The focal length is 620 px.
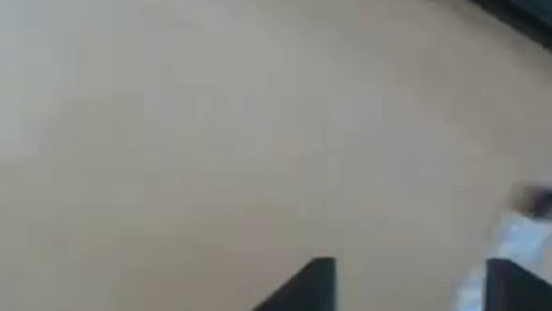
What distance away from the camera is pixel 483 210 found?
164 mm

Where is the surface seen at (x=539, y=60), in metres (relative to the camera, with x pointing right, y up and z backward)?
(0.074, 0.027, -0.170)

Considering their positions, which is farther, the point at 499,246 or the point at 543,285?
the point at 499,246

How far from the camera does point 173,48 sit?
17.3cm

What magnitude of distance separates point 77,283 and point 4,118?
4.6 cm

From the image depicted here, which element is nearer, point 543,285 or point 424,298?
point 543,285

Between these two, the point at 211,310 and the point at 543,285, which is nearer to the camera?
the point at 543,285

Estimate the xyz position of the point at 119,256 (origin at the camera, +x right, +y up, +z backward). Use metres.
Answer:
(-0.039, -0.026, -0.165)

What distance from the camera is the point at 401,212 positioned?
0.165 m

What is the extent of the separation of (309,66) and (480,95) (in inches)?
1.88

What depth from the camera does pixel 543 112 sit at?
0.168 m

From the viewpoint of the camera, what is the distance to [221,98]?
0.559 feet

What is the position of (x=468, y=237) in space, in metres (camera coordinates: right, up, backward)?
(0.052, -0.022, -0.163)

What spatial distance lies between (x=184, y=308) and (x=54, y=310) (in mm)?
32

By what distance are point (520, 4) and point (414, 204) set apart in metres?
0.062

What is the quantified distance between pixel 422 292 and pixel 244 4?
0.091 metres

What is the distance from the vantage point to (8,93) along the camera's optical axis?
0.172 m

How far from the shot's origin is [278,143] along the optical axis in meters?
0.168

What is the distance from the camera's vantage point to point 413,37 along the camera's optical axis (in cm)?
17.2

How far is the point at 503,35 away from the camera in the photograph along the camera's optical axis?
0.561 feet

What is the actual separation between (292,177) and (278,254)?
2.1cm
